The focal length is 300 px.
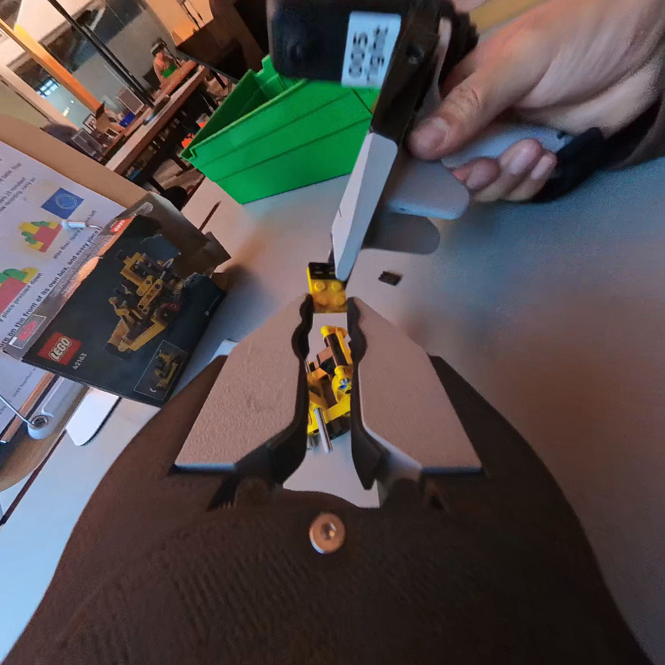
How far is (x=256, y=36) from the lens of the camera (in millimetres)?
756

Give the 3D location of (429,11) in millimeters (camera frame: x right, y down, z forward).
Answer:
(45, -151, 136)

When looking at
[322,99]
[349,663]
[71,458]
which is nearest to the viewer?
[349,663]

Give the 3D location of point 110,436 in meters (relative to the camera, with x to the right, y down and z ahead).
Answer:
(-0.244, 0.114, 0.326)

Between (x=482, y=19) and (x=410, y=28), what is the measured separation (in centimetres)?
32.7

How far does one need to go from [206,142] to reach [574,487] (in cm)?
46.2

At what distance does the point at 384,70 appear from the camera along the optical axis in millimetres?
192

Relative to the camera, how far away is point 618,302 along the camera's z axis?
5.63 inches

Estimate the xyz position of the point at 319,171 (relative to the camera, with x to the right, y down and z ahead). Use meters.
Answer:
(-0.016, -0.191, 0.347)

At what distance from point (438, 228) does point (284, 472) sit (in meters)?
0.21

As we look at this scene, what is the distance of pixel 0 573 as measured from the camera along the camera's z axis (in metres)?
0.30

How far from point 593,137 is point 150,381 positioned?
37.1 cm

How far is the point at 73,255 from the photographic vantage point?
0.31m

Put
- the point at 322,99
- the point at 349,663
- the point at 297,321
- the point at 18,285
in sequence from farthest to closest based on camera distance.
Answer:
the point at 18,285 > the point at 322,99 > the point at 297,321 > the point at 349,663

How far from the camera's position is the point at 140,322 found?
272 mm

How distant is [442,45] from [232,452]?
8.13 inches

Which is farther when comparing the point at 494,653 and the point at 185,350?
the point at 185,350

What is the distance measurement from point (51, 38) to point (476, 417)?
7.53m

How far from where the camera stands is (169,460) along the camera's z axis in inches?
2.57

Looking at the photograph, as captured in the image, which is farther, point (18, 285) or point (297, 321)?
point (18, 285)

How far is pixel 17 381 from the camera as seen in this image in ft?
0.87

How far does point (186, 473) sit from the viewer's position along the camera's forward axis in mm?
63

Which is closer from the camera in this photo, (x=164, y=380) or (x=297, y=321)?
(x=297, y=321)
